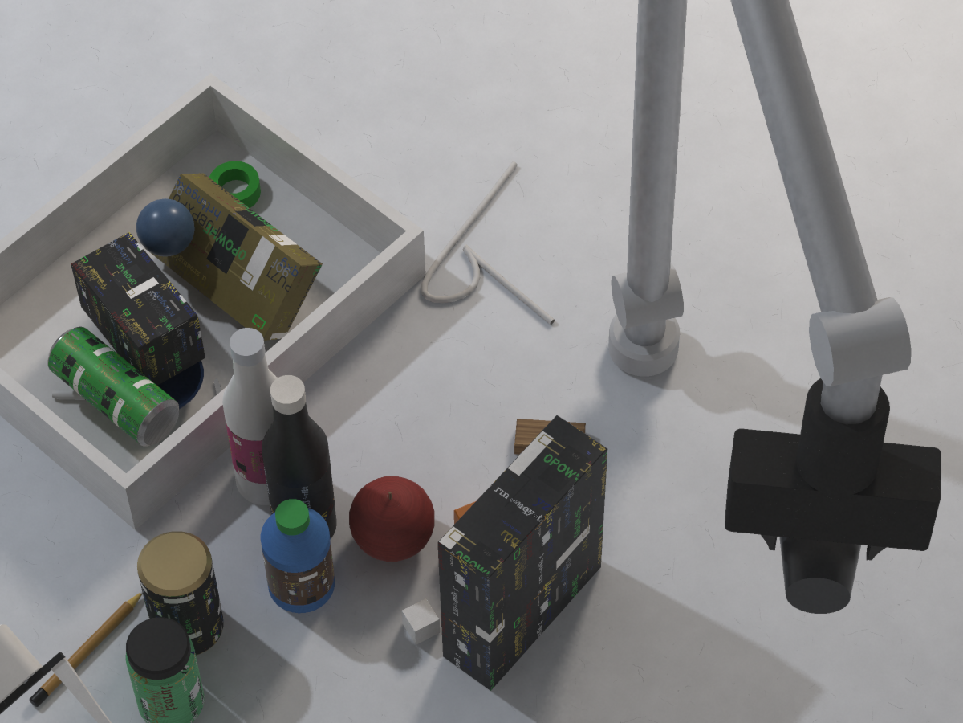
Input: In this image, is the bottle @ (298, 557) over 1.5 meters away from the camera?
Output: yes
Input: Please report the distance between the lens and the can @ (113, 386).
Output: 2.45 meters
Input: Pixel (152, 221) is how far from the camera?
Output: 2.52 meters
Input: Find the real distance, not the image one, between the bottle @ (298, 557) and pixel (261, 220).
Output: 0.40 meters
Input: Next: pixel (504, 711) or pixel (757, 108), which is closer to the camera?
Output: pixel (504, 711)
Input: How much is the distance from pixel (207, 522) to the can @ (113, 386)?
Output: 0.16 meters
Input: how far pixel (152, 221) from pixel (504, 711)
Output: 0.59 meters
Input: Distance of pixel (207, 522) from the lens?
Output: 2.46 meters
